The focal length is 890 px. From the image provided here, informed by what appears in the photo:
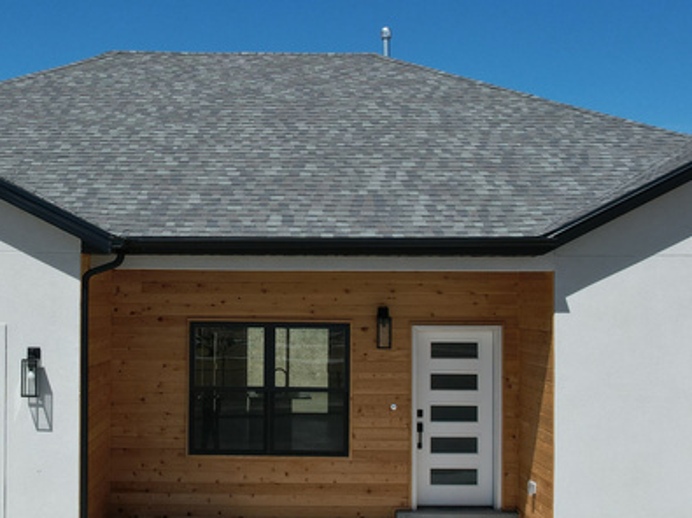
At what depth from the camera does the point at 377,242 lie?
28.3 feet

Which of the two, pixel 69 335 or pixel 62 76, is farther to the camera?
pixel 62 76

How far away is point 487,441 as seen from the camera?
10.2 meters

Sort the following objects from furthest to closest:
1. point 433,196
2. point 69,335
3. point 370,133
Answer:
point 370,133 > point 433,196 > point 69,335

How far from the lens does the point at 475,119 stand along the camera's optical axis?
12.2 meters

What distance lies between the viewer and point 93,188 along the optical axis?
953 cm

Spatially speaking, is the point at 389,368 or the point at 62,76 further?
the point at 62,76

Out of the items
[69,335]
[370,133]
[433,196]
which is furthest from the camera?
[370,133]

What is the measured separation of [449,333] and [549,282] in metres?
1.49

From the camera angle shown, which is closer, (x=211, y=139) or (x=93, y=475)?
(x=93, y=475)

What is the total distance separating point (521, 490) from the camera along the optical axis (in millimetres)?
9934

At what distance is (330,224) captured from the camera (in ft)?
29.0

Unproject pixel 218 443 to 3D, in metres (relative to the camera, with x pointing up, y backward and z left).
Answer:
(-2.05, -9.78, 1.43)

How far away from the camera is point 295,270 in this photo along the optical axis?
884 centimetres

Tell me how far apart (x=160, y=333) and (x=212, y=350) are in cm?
62

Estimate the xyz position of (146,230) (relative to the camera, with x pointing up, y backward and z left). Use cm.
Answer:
(28, -859, 197)

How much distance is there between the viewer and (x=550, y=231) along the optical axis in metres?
8.75

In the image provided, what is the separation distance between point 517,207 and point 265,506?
4215 mm

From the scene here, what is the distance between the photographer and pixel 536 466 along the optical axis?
366 inches

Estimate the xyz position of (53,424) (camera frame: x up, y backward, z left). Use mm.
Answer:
(-1497, -7795, 2647)

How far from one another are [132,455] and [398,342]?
3.21 m

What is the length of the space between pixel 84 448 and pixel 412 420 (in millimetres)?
3721

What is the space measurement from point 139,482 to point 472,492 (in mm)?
3705
